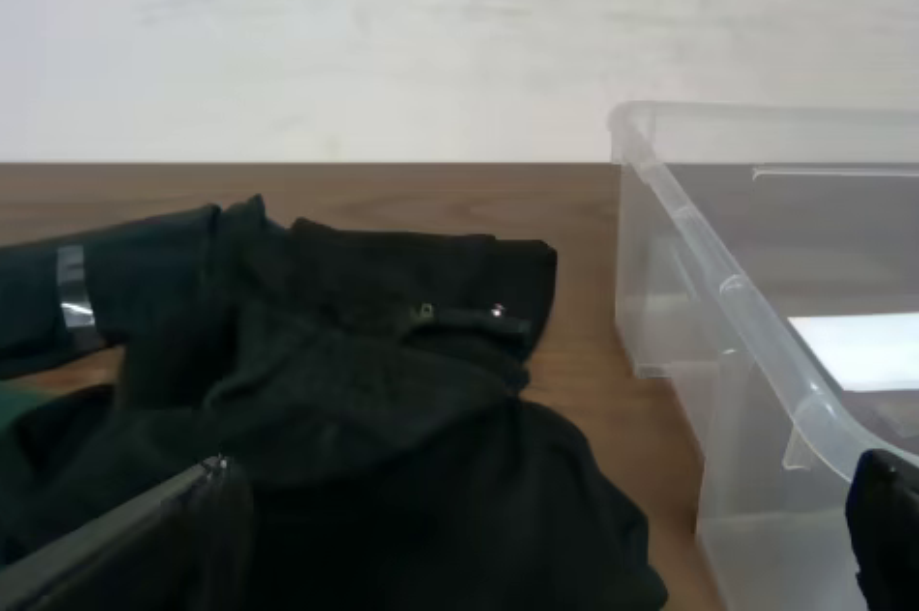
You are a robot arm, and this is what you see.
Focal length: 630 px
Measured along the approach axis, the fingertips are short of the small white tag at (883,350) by 25 centimeters.
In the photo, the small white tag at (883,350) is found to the right of the gripper.
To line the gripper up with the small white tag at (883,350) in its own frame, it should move 21 centimeters right and 14 centimeters down.
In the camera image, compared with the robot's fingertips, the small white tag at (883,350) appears higher.
